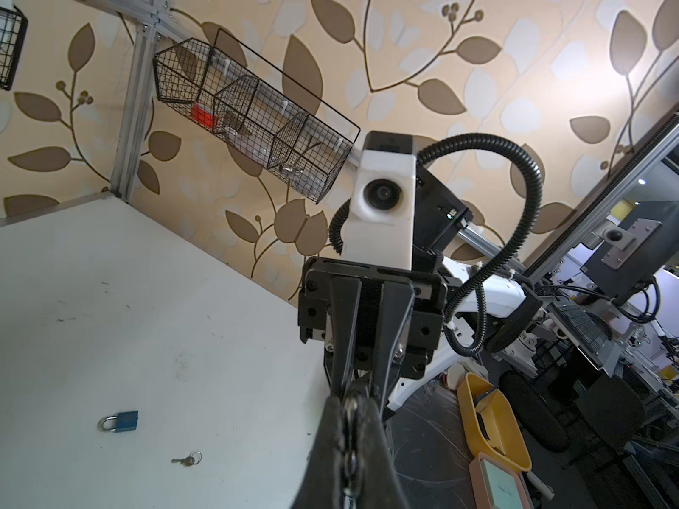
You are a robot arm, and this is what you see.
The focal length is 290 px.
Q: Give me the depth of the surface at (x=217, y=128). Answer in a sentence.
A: The distance from the camera to the surface at (x=217, y=128) is 57.7 cm.
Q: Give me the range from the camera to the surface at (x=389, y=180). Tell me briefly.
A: The depth of the surface at (x=389, y=180) is 15.3 cm.
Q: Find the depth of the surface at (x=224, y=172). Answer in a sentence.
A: The distance from the camera to the surface at (x=224, y=172) comes out to 76.2 cm.
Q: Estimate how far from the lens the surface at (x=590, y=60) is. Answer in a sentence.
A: From the look of it, the surface at (x=590, y=60) is 52.5 cm from the camera.
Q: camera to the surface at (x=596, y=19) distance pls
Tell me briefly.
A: The surface at (x=596, y=19) is at a depth of 50.1 cm.
